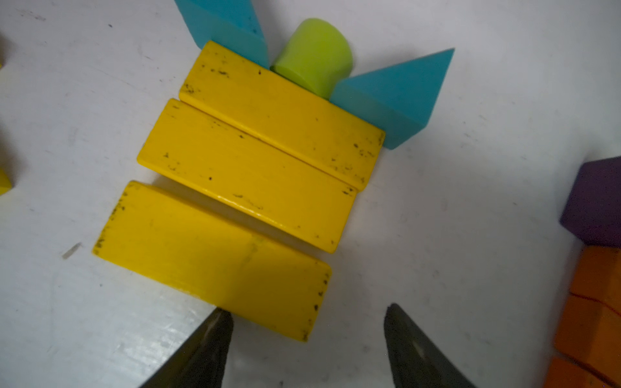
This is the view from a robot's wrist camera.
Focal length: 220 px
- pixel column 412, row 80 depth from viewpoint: 92 mm.
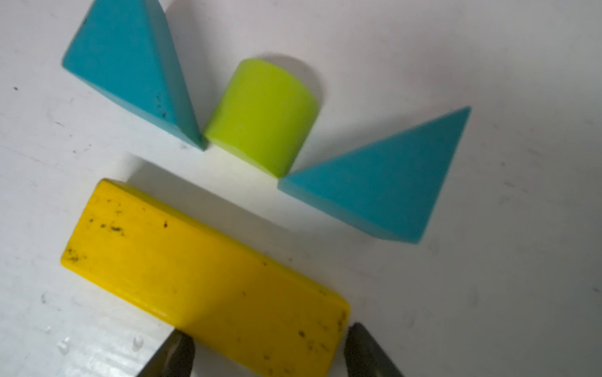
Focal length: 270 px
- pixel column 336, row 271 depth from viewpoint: 103 mm.
